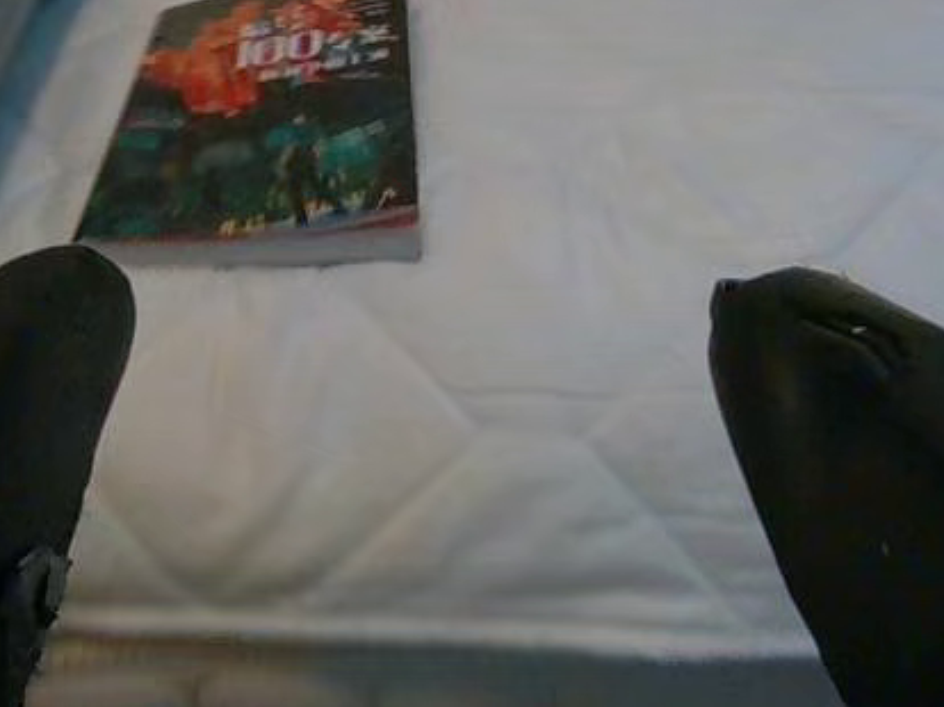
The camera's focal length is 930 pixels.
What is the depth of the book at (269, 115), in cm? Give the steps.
Real size ≈ 14.5 cm
Edges: (120, 120), (414, 111)
Size in pixels = sqrt((414 - 120)^2 + (120 - 111)^2) = 294 px
Distance from the camera = focal length * real size / size in pixels = 930 * 14.5 / 294 = 45.9 cm
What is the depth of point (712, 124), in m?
0.41
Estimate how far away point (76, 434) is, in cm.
8.5
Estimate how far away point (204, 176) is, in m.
0.41
